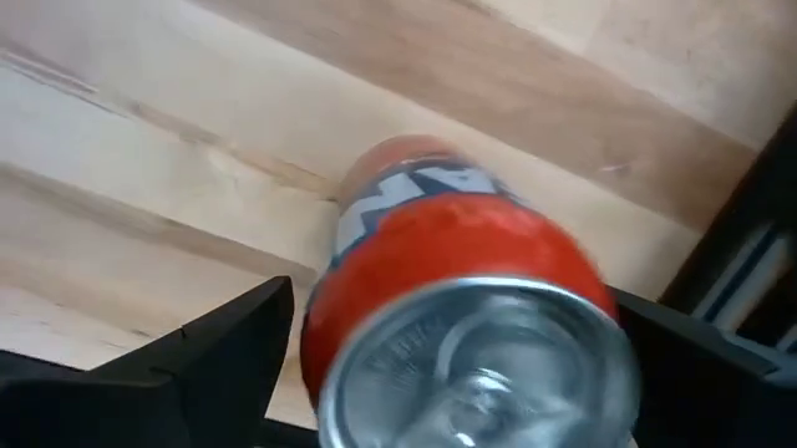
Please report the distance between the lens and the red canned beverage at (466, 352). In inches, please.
The camera is 2.7 in from the red canned beverage.
